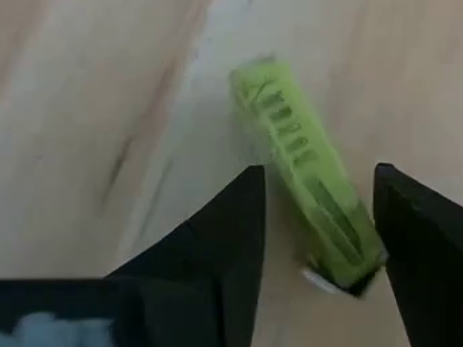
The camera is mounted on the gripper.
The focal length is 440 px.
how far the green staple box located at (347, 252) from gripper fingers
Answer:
about 23 mm
